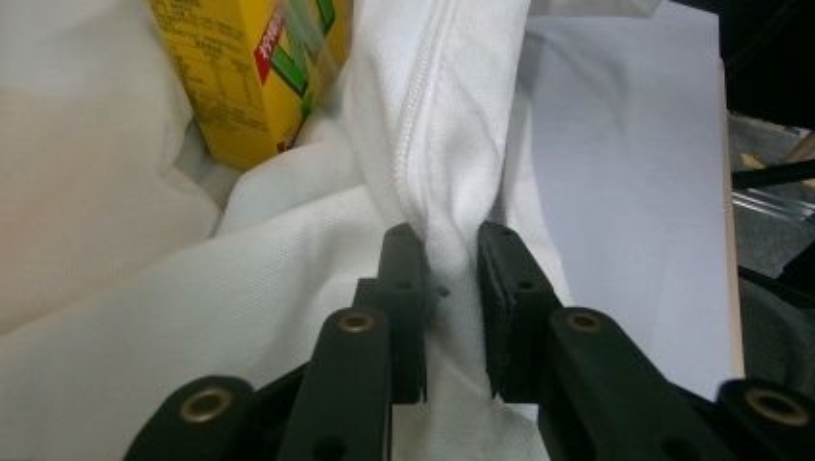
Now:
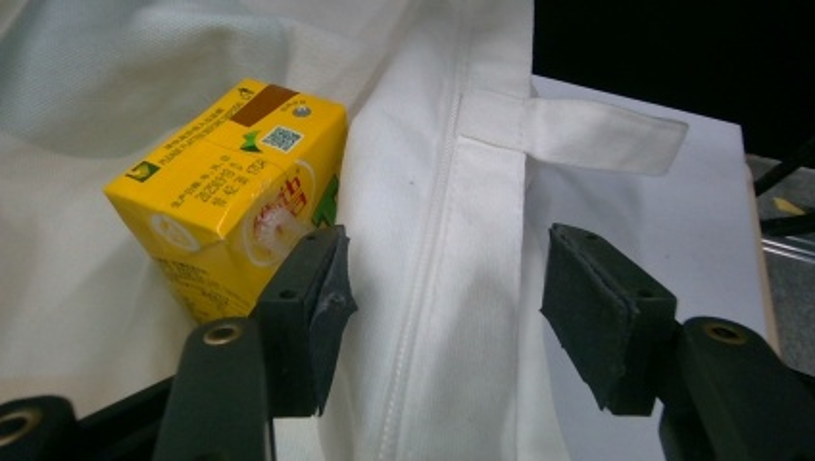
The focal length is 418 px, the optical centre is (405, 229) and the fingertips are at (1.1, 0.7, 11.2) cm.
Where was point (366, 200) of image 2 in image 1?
out of view
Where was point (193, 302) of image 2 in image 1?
[185, 62]
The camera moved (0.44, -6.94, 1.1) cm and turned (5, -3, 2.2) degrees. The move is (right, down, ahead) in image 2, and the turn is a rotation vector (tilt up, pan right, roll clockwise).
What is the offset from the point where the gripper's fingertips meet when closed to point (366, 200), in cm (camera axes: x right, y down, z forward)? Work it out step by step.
Same point in image 1: out of view, so can't triangulate
Estimated depth ~ 10.8 cm
Right of the camera = (x - centre x) * depth / focal length = (366 - 405) * 10.8 / 418 = -1.0 cm
Down from the camera = (y - centre y) * depth / focal length = (200 - 229) * 10.8 / 418 = -0.7 cm
From the fingertips = (right, down, depth) - fingertips = (-1.0, -0.7, 10.8) - (1.1, 0.7, 11.2) = (-2.1, -1.4, -0.4) cm
Would closing now pinch that exact spot? maybe
